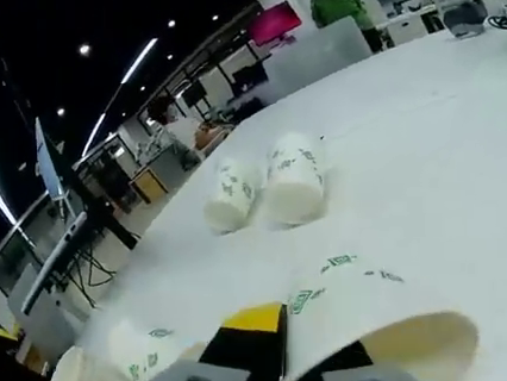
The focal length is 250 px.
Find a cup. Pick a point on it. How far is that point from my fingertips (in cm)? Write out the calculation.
Where the fingertips would meet: pixel (306, 284), depth ≈ 12.8 cm
Cup: pixel (296, 164), depth ≈ 25.2 cm
Ahead = object depth - fingertip depth = 25.2 - 12.8 = 12.4 cm
Right of the fingertips ≈ 0.1 cm
Down from the fingertips ≈ -7.2 cm
Total distance = sqrt(ahead^2 + right^2 + down^2) = sqrt(12.4^2 + 0.1^2 + (-7.2)^2) = 14.3 cm
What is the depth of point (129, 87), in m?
4.634
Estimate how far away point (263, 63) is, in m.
1.005
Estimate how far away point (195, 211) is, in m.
0.491
